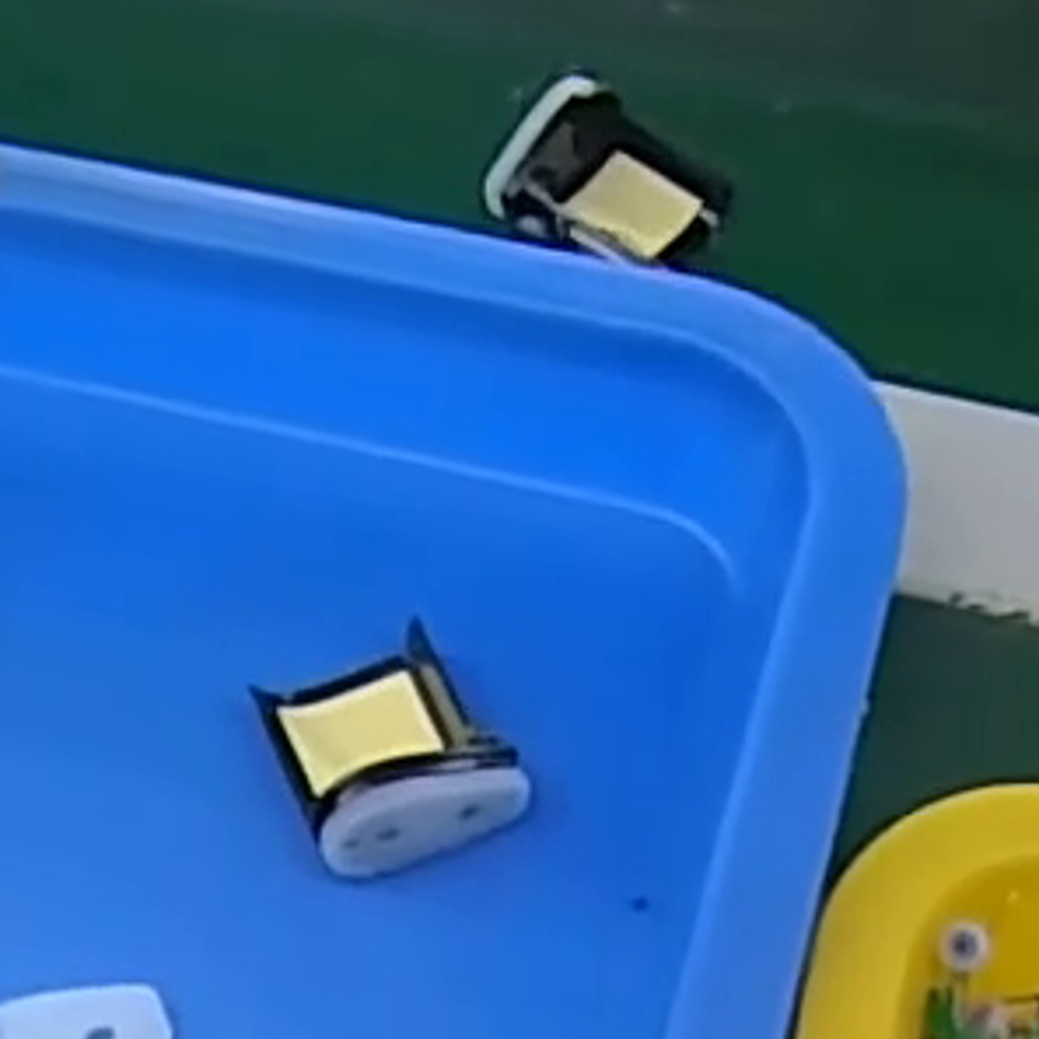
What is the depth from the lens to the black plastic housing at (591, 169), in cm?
43.3
